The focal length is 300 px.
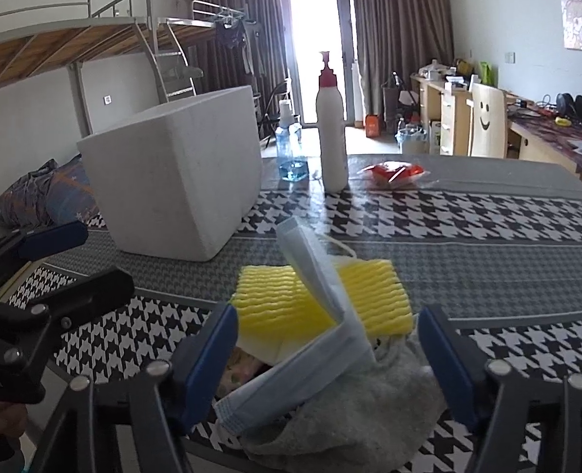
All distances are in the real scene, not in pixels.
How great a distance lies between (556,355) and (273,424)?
204mm

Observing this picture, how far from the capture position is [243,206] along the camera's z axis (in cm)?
38.0

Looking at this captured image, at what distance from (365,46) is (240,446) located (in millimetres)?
3835

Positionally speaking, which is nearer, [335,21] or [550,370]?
[550,370]

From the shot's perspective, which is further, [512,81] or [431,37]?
[431,37]

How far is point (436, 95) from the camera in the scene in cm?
213.8

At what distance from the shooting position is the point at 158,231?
1.017 feet

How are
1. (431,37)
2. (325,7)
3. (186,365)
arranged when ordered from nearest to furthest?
(186,365) < (431,37) < (325,7)

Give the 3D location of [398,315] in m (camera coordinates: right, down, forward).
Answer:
(0.064, 0.049, 0.168)

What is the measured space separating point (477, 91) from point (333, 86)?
1018 mm

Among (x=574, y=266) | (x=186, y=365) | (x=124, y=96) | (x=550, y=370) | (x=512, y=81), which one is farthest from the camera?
(x=124, y=96)

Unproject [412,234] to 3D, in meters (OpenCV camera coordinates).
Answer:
(0.130, -0.002, 0.304)

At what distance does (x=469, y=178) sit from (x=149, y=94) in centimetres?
350.8

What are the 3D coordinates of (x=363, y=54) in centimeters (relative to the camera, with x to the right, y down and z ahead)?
(82.6, -221.5, 306.6)

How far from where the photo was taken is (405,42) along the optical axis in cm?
284.3

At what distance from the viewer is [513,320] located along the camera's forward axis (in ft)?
0.598

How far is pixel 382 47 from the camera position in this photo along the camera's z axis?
2949 mm

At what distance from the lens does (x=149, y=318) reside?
0.834 feet

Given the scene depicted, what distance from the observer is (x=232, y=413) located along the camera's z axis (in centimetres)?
12.7

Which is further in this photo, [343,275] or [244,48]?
[244,48]

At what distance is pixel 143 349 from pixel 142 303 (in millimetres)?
64

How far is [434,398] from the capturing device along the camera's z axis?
13.3 centimetres

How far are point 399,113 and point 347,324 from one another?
10.774 feet
